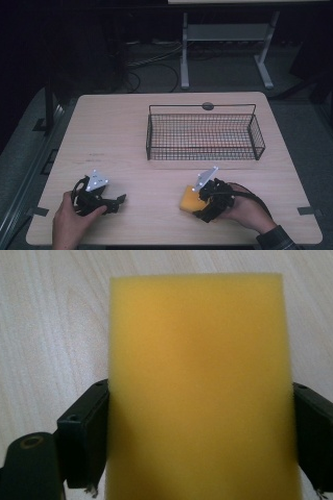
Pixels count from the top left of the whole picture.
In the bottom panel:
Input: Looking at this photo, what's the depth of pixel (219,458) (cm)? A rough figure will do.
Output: 8
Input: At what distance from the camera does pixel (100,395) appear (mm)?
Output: 82
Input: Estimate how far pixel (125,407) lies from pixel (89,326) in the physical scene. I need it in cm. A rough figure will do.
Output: 6
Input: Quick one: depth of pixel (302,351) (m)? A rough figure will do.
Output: 0.11
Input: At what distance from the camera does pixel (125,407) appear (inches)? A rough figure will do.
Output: 3
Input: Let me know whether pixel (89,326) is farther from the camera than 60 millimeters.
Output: Yes.
